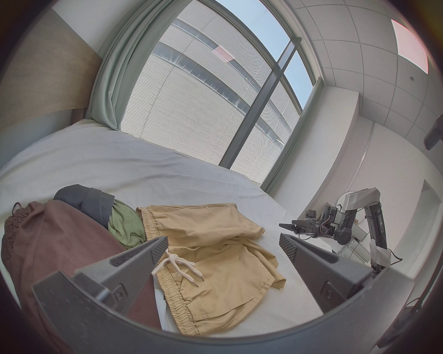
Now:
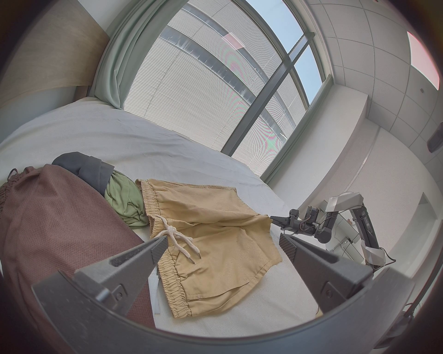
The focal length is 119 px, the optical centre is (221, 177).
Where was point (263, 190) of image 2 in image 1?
[263, 200]
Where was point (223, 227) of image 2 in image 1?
[225, 247]
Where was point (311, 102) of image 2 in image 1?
[304, 106]
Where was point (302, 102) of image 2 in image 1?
[295, 107]
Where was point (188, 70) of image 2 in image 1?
[181, 87]
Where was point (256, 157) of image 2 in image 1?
[255, 165]
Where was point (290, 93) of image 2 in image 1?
[282, 100]
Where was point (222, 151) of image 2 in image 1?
[221, 164]
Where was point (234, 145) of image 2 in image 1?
[233, 155]
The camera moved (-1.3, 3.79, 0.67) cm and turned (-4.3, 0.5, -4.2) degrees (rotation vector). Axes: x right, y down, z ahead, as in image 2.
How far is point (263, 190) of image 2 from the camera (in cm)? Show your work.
Match in image 1: (263, 200)
Lens distortion: small
Without the rotation = (263, 200) rotated by (4.3, -0.5, 4.2) degrees = (260, 194)
Shift in y = 194 - 190 = 4 px, too small to triangulate
Depth by eye: about 106.4 cm
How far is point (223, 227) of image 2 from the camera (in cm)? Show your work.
Match in image 1: (225, 247)
Lens distortion: too large to triangulate
Depth by eye: about 34.0 cm
